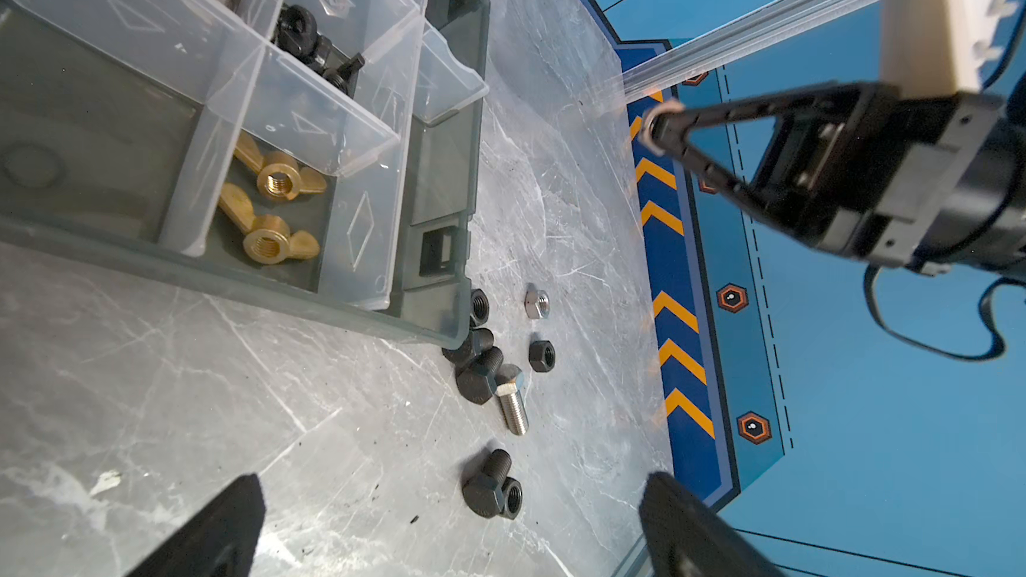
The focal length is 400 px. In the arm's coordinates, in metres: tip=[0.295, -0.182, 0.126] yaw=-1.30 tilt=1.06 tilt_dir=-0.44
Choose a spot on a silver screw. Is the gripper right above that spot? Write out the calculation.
Silver screw: pixel (512, 408)
Spot straight below the gripper: (241, 449)
Offset right in the image: about 0.188 m
Offset up in the image: about 0.007 m
Image right, in the arm's axes = (cos(yaw), sin(yaw)) = (cos(-1.30), sin(-1.30)) = (0.267, -0.964)
Image up, in the arm's axes = (-sin(yaw), cos(yaw)) = (0.964, 0.267)
Move = offset right * image right + offset up * image up = 0.188 * (0.267, -0.964) + 0.007 * (0.964, 0.267) = (0.057, -0.179) m
Goal = tip + move = (0.295, -0.182) + (0.057, -0.179) = (0.352, -0.361) m
Length of the move = sqrt(0.057^2 + (-0.179)^2) = 0.188 m
Lined up (within 0.02 m)? 0.188 >= 0.02, so no
